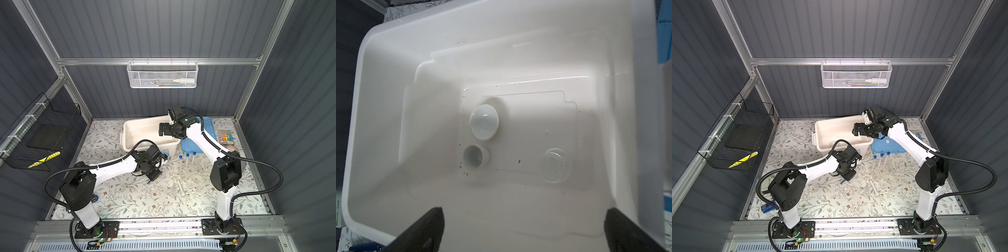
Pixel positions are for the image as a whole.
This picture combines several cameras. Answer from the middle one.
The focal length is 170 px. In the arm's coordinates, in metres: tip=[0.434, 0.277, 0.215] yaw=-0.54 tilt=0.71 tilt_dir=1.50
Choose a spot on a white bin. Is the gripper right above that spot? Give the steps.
White bin: at (373, 106)
Going straight down, the gripper lands at: (565, 172)
Error right in the picture ~ -0.234 m
Error up in the picture ~ 0.092 m
Picture right, in the arm's axes = (cos(yaw), sin(yaw)) = (cos(-0.54), sin(-0.54)) = (0.858, -0.514)
Picture up, in the arm's axes = (-sin(yaw), cos(yaw)) = (0.514, 0.858)
Move = error right * picture right + error up * picture up = -0.234 * (0.858, -0.514) + 0.092 * (0.514, 0.858) = (-0.153, 0.199) m
Goal = tip + move = (0.434, 0.277) + (-0.153, 0.199) = (0.281, 0.476) m
Distance to move = sqrt((-0.153)**2 + 0.199**2) = 0.251 m
Lined up (within 0.02 m)? 0.251 >= 0.02, so no
